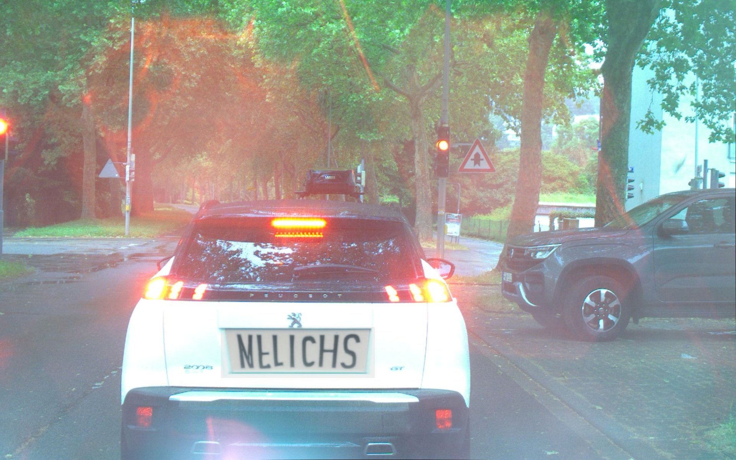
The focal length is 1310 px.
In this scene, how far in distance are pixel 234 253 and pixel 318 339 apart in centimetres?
58

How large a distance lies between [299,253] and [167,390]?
90 cm

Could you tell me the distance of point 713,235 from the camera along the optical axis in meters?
15.4

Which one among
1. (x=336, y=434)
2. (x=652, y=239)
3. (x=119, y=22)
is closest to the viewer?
(x=336, y=434)

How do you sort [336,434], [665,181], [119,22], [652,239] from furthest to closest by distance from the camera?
[119,22], [665,181], [652,239], [336,434]

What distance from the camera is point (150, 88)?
5597 cm

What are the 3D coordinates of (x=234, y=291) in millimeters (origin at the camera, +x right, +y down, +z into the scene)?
(-627, 312, 6261)

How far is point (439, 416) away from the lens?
617cm

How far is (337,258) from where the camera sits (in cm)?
619

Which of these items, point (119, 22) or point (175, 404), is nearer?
point (175, 404)

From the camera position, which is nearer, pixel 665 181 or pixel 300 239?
pixel 300 239

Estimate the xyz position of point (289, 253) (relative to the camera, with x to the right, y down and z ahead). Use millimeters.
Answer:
(-357, 133, 6173)

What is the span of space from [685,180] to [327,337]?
48578 millimetres

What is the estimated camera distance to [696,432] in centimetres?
894

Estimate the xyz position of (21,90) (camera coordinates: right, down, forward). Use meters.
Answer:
(-14.02, -5.44, 53.50)

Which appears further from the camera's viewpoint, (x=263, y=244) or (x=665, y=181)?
(x=665, y=181)

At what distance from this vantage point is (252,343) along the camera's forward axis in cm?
616

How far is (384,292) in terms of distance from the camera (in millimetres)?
6202

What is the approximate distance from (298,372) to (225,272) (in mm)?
591

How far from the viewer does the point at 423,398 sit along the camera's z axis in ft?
20.3

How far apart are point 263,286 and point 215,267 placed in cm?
24

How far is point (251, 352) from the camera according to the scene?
19.9 ft

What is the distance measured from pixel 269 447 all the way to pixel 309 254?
915mm
